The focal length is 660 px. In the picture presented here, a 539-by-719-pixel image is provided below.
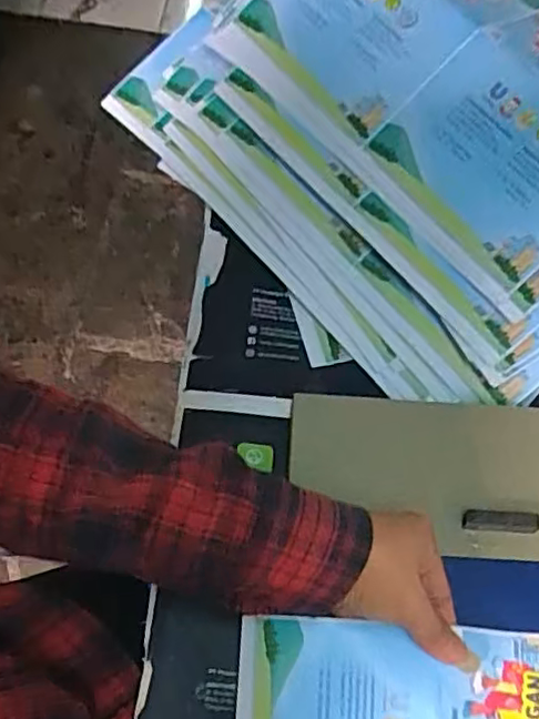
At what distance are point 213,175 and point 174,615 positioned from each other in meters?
0.345

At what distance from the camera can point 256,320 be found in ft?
1.694

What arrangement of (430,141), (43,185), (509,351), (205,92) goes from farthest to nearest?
(43,185), (205,92), (430,141), (509,351)

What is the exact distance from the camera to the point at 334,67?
555 millimetres

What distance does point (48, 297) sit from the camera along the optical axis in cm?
155.6

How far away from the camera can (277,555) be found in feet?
0.987

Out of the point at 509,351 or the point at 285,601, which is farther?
the point at 509,351

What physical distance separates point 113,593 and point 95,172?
1.429 meters

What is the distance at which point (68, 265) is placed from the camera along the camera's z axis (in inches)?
62.39

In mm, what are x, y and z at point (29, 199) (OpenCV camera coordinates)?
(-567, -344, 1731)

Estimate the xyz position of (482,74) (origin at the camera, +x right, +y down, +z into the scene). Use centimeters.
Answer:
(14.6, -18.1, 51.1)

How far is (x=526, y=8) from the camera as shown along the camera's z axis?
0.556 m

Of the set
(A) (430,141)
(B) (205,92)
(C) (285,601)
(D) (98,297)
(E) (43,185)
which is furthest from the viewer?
(E) (43,185)

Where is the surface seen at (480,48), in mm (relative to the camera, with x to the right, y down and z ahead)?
(146, -201, 521)

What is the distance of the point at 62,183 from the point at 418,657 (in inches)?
63.33

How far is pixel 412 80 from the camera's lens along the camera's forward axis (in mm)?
535

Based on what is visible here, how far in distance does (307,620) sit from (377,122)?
35.8cm

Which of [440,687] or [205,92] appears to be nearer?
[440,687]

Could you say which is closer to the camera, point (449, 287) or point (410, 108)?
point (449, 287)

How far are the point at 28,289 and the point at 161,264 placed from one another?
0.297 meters

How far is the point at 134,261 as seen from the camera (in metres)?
1.591

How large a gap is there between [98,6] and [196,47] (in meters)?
1.704

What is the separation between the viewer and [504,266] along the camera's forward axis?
0.464 metres
